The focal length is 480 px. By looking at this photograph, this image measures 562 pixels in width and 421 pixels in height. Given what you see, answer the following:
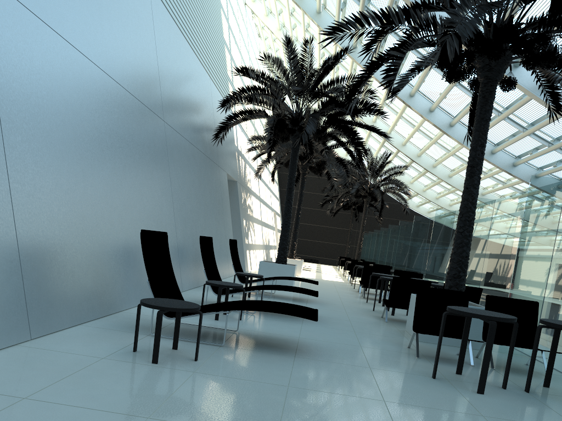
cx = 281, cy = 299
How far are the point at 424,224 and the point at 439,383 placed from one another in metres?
11.4

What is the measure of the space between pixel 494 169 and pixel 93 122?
19.4 meters

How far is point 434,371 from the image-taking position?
5.05m

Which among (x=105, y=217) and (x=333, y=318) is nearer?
(x=105, y=217)

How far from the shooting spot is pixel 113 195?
6.57 meters

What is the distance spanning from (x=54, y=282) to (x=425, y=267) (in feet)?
40.4

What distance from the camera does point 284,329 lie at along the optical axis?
22.3ft

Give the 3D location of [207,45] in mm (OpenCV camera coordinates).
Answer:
(-2144, -7391, 13894)

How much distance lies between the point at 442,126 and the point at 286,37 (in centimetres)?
907

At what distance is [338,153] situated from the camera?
3652cm

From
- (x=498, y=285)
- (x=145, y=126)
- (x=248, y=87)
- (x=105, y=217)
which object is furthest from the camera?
(x=248, y=87)

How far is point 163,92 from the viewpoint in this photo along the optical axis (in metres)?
9.24

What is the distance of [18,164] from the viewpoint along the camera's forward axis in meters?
4.49

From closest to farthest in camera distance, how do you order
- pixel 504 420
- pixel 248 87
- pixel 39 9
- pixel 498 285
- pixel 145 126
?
pixel 504 420
pixel 39 9
pixel 145 126
pixel 498 285
pixel 248 87

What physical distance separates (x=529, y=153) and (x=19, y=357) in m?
18.0

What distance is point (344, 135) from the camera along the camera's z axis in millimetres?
12952

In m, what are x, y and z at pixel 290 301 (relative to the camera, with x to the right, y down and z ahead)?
(0.21, 0.04, 10.32)

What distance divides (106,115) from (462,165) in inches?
794

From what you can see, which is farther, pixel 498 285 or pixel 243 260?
pixel 243 260

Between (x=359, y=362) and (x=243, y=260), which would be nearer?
(x=359, y=362)

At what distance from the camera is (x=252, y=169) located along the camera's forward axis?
22024mm

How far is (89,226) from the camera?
5786 millimetres

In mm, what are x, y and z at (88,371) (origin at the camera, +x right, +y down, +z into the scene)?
(-1519, 573, 3779)
